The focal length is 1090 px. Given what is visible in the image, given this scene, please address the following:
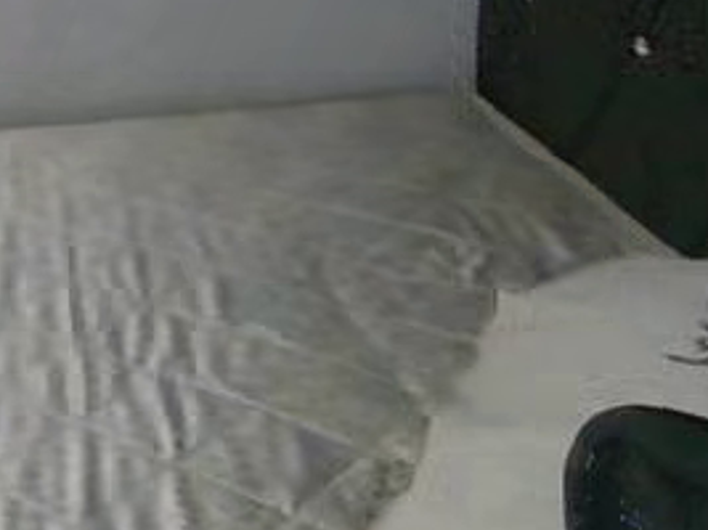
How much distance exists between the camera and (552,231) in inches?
44.51

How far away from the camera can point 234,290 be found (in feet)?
3.289

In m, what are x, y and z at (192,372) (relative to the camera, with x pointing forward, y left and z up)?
(0.868, 0.133, -0.088)

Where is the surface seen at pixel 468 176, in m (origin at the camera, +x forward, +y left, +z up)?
(1.261, -0.123, 0.097)

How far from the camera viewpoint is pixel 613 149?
1.178 m

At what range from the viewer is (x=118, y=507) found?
2.318 feet

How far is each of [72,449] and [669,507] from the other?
2.367 feet

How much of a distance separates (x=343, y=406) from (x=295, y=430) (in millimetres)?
50

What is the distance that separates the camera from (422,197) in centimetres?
120.6

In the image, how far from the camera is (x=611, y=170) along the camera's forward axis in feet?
3.891

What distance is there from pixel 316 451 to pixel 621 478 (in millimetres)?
689

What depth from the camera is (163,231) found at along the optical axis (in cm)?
111.7

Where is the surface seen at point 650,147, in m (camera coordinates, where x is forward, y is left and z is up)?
(1.110, -0.282, 0.111)

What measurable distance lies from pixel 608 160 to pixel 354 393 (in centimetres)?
47.8

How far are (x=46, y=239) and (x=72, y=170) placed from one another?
20.1 cm

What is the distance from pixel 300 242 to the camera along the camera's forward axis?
1097mm

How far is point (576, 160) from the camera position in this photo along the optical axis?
125.7 cm

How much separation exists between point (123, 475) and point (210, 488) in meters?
0.064
